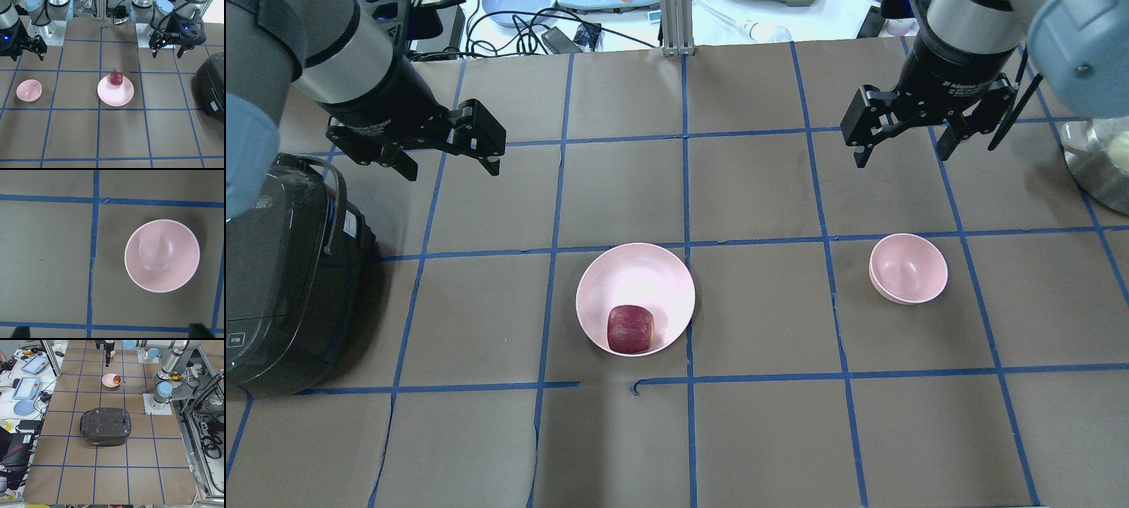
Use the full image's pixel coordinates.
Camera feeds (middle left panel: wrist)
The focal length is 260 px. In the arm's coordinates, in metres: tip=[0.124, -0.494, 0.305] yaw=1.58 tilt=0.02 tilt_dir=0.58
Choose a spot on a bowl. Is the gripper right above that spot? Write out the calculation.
Bowl: pixel (163, 256)
Where the gripper would land: (94, 249)
Offset right in the picture ≈ 0.122 m
Offset up in the picture ≈ -0.015 m
Picture right, in the arm's axes = (cos(yaw), sin(yaw)) = (cos(1.58), sin(1.58)) = (-0.009, 1.000)
Picture up, in the arm's axes = (-sin(yaw), cos(yaw)) = (-1.000, -0.009)
Move = offset right × picture right + offset up × picture up = 0.122 × (-0.009, 1.000) + (-0.015) × (-1.000, -0.009) = (0.014, 0.122) m
New position = tip + move = (0.124, -0.494) + (0.014, 0.122) = (0.138, -0.372) m
Distance to move = √(0.014² + 0.122²) = 0.123 m
Lined up (within 0.02 m)? 0.123 ≥ 0.02, so no
